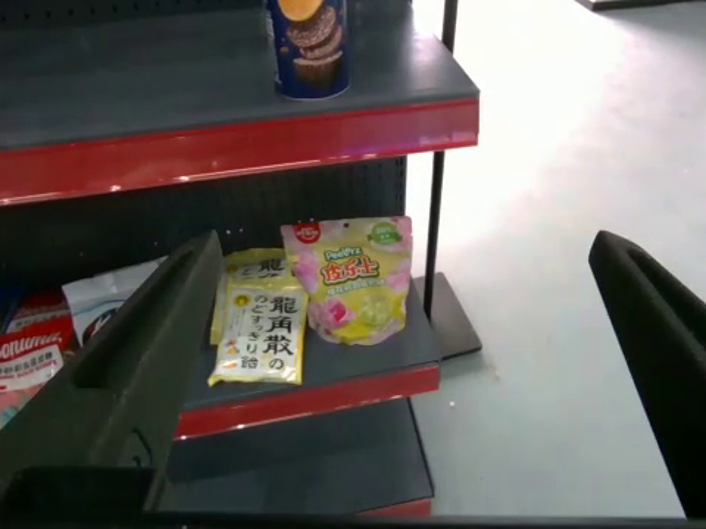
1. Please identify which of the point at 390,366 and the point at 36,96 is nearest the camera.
It looks like the point at 36,96 is nearer.
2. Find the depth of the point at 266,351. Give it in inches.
The depth is 28.5 inches.
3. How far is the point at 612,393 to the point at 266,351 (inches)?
About 39.6 inches.
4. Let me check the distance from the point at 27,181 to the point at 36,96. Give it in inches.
Around 4.5 inches.
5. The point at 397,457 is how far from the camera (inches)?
Somewhere near 41.6 inches.
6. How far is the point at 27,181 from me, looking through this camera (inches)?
About 15.1 inches.
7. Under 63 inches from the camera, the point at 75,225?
yes
